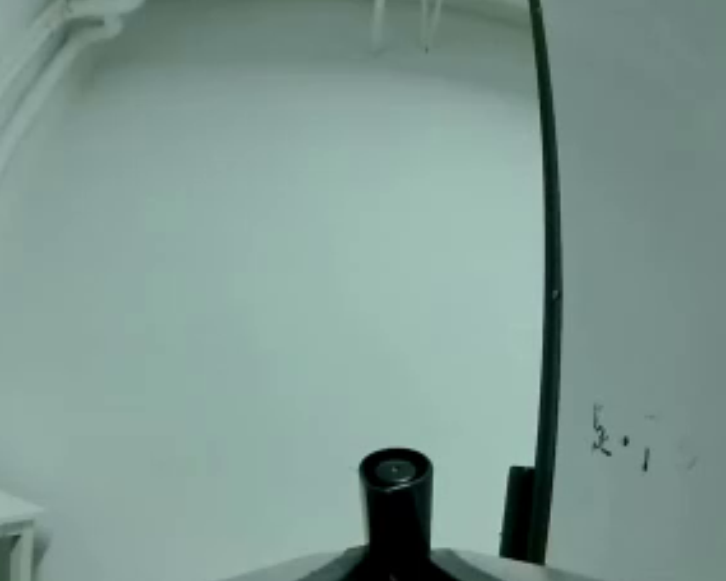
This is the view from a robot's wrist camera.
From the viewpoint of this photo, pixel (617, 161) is 20.3 centimeters away.
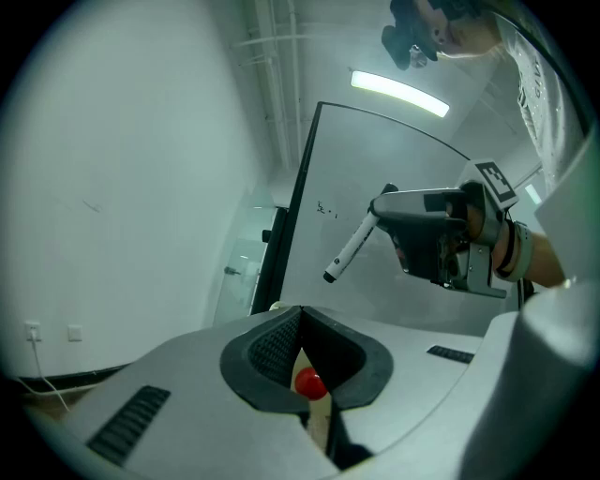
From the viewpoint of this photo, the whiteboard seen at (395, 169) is 34.4 centimeters away.
